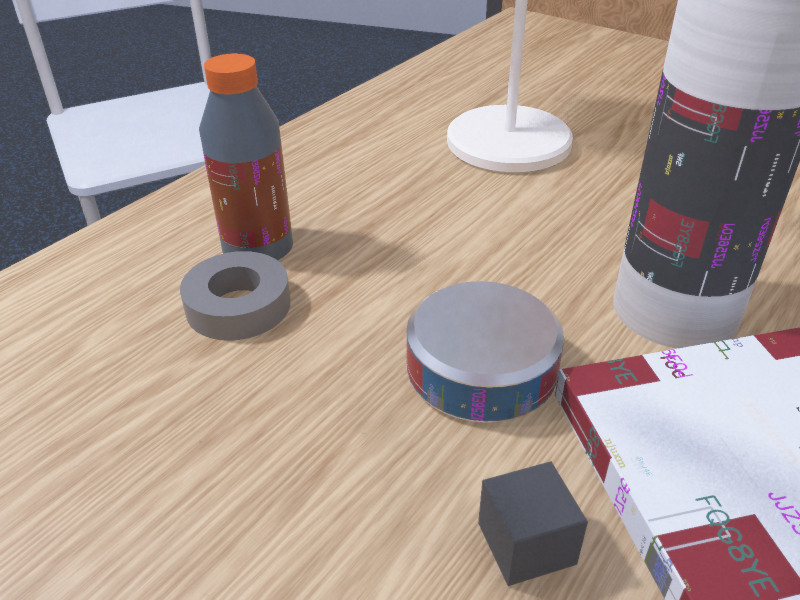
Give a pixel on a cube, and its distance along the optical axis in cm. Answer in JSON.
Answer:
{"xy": [531, 522], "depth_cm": 31.1}

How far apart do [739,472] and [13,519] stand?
33.8 cm

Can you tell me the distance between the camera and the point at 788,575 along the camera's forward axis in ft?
0.997

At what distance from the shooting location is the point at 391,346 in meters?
0.445

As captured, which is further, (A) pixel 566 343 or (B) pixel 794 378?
(A) pixel 566 343

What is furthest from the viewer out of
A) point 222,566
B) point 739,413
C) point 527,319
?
point 527,319

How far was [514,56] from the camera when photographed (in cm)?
59.0

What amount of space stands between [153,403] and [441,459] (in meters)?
0.161

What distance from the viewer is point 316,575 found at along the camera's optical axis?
33.0cm

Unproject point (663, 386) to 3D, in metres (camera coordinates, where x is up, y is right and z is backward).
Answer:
(-0.045, 0.136, -0.387)

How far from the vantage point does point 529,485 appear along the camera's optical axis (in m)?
0.325

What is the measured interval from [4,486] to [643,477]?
30.6 cm

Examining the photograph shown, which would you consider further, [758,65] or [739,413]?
[739,413]

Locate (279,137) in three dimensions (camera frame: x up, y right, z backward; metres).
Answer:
(0.103, -0.076, -0.475)

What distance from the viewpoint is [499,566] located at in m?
0.330

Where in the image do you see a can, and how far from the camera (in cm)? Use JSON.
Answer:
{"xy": [484, 351], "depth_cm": 38.9}

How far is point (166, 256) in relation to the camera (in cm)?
51.8

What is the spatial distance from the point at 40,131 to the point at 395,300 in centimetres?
272.8

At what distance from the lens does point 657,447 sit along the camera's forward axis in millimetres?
356
